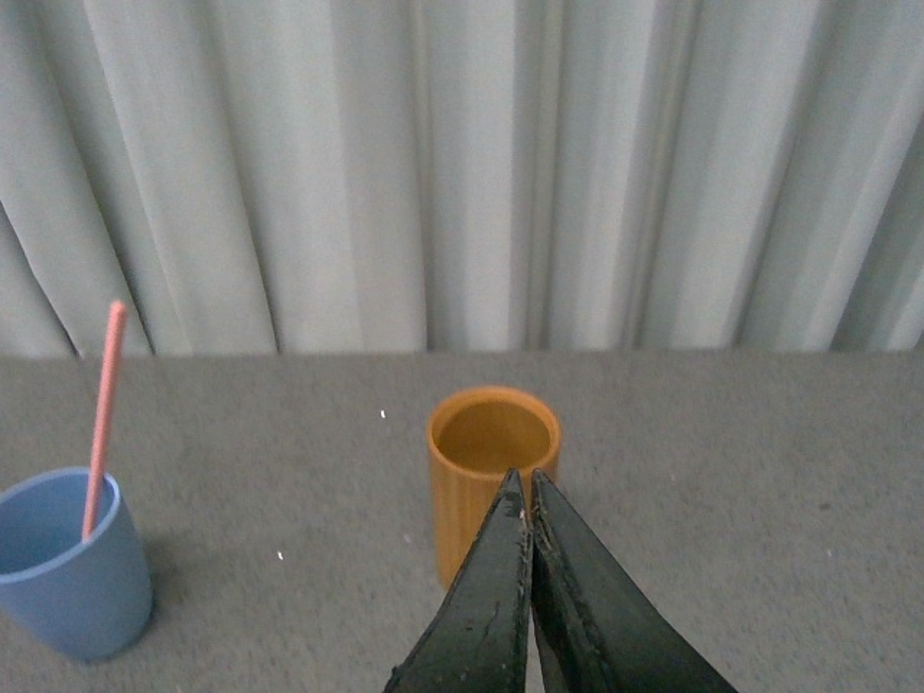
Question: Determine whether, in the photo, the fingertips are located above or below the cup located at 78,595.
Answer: above

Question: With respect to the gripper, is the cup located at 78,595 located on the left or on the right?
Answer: left

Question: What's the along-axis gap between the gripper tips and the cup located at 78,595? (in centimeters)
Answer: 12.5 centimeters

